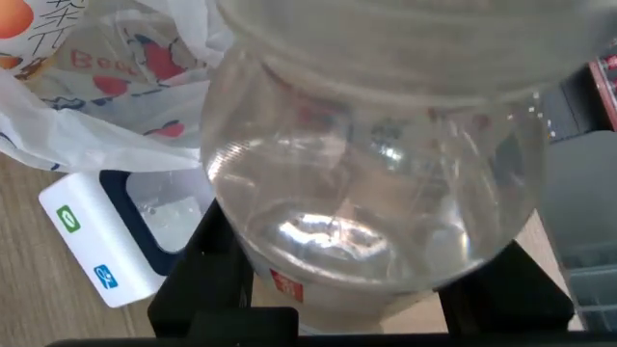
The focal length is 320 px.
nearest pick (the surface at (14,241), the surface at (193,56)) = surface at (14,241)
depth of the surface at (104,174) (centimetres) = 17.8
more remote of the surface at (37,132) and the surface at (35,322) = surface at (35,322)
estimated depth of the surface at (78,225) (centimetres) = 18.4
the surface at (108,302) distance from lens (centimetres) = 19.3
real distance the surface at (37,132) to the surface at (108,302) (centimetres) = 11.1
